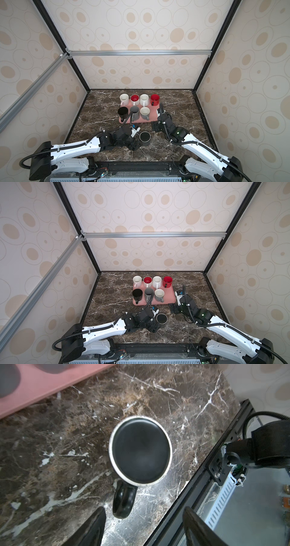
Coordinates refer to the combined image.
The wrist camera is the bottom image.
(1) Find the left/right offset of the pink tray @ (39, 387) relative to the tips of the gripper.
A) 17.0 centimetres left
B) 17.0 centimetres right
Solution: A)
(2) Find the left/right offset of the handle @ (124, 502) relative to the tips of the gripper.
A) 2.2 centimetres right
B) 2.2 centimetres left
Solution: B)
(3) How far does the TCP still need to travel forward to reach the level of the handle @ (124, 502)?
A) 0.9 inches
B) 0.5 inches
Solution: A)
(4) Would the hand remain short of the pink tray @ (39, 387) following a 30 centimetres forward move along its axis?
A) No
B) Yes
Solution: A)
